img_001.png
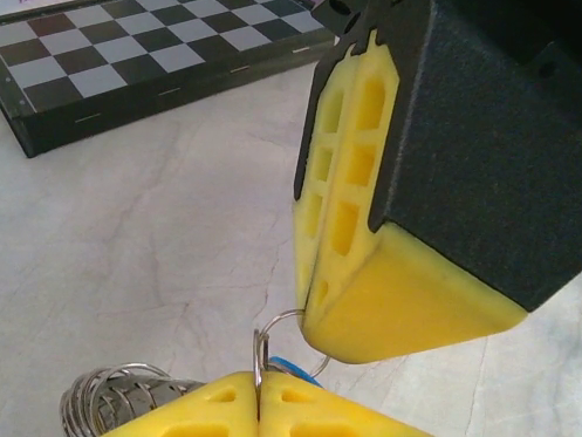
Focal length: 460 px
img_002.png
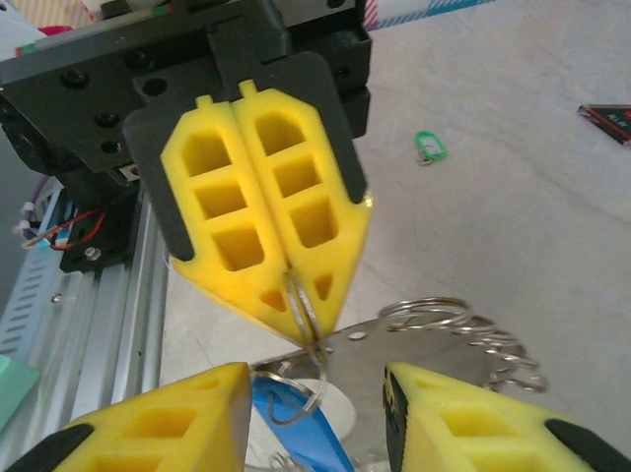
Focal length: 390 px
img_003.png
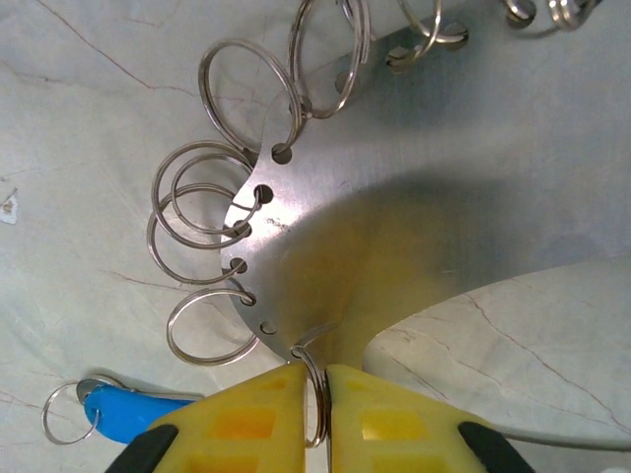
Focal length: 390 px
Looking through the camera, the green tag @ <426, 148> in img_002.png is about 39.6 cm away.
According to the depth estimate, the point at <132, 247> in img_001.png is 32.9 cm from the camera.
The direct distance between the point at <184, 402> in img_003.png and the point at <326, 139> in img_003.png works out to 8.7 cm.
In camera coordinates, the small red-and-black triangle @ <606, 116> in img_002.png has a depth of 37.6 cm.
